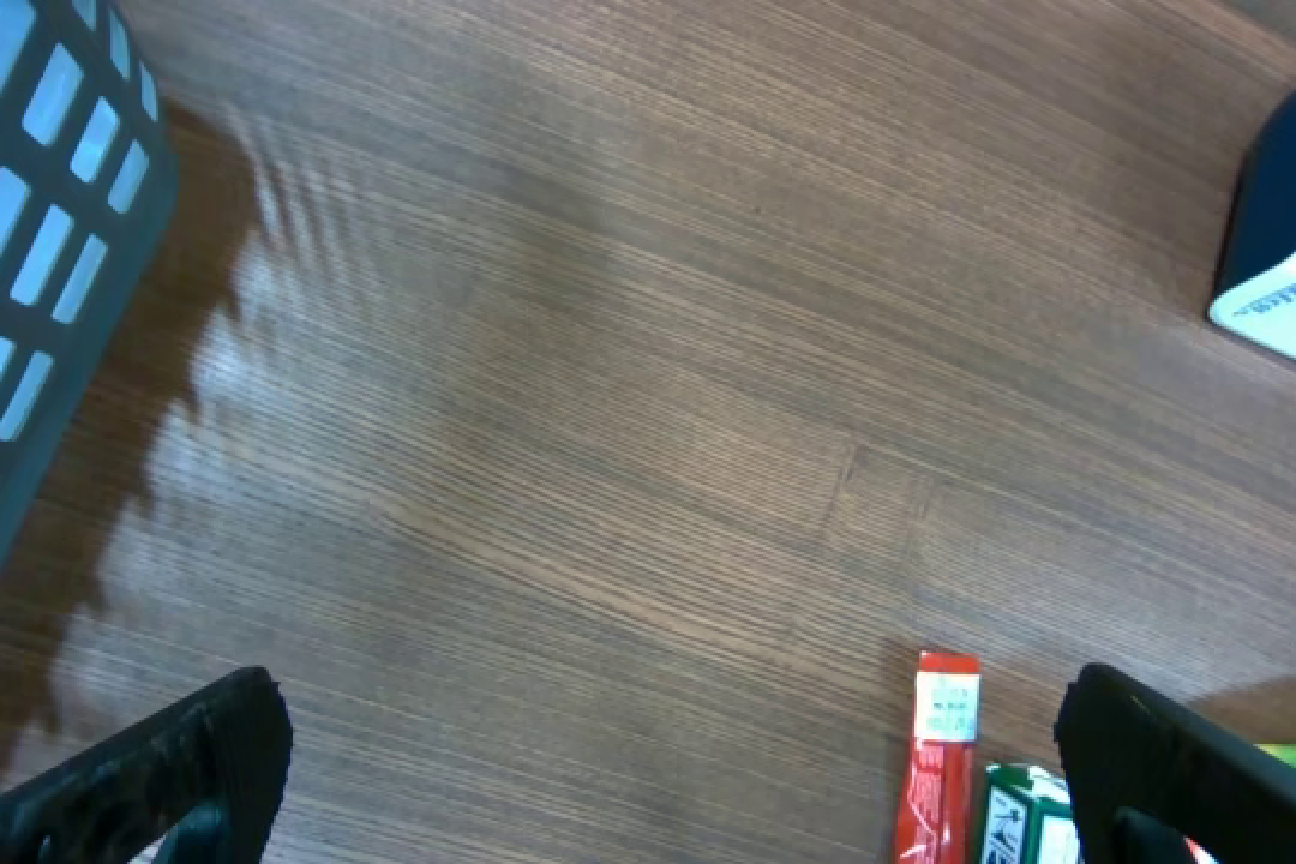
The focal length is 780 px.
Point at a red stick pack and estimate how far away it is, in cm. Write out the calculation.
Location: (942, 764)
Endpoints: (911, 757), (974, 762)
Size in the image = √((974 − 911)² + (762 − 757)²) = 63 px
Real size ≈ 2.5 cm
Distance = focal length × real size / size in the image = 780 × 2.5 / 63 = 31.0 cm
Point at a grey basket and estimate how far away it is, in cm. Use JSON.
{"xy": [39, 164], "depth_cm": 19.1}
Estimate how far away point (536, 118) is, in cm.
31.3
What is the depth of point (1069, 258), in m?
0.349
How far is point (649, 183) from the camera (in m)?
0.318
